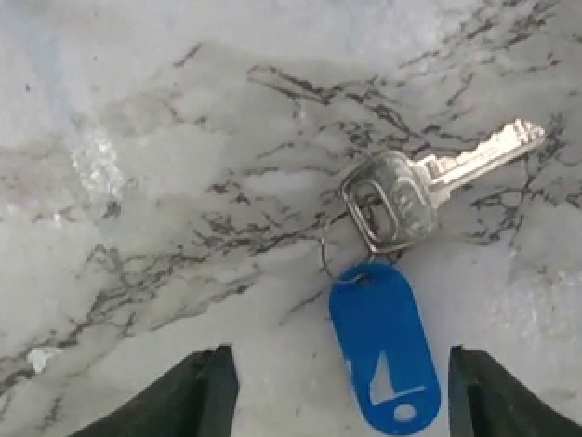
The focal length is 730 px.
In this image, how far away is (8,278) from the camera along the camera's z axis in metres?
0.19

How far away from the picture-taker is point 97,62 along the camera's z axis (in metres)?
0.18

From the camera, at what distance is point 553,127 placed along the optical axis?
0.588 ft

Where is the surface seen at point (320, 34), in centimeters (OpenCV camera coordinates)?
(0.8, -4.4, 18.0)

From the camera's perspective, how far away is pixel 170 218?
18.9 centimetres

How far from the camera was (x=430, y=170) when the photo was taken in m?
0.18

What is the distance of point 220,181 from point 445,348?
7.3 centimetres

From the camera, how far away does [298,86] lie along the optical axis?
7.18 inches

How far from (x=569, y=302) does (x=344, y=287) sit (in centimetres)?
6.0

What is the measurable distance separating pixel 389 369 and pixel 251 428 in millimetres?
42

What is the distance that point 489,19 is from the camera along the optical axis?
6.97 inches

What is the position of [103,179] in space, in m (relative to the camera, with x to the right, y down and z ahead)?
(-0.046, -0.009, 0.189)

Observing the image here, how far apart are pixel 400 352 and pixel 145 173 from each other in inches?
3.07

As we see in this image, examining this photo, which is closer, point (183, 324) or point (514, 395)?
point (514, 395)

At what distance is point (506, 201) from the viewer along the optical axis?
0.599 ft

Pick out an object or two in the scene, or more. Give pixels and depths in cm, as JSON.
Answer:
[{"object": "metal key", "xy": [437, 181], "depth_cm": 18.3}, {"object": "blue plastic tag", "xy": [383, 344], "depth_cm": 18.2}]
